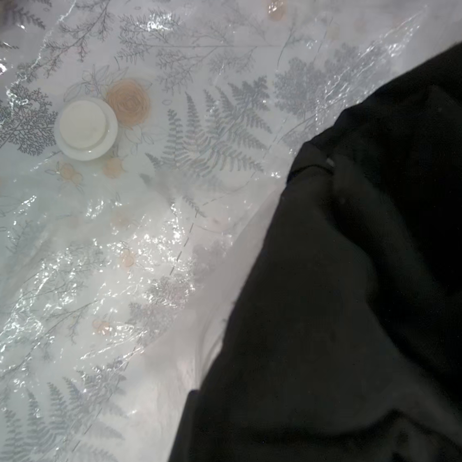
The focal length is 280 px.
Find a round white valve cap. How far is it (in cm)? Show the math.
Pixel: (87, 128)
Endpoints: (55, 141), (116, 117)
Size in the image = sqrt((116 - 55)^2 + (141 - 117)^2) = 66 px
Physical size ≈ 5.6 cm
Depth = focal length * physical size / size in the image = 280 * 5.6 / 66 = 23.8 cm
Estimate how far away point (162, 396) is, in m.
0.26
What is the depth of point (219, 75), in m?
0.27
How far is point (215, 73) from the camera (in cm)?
26.5
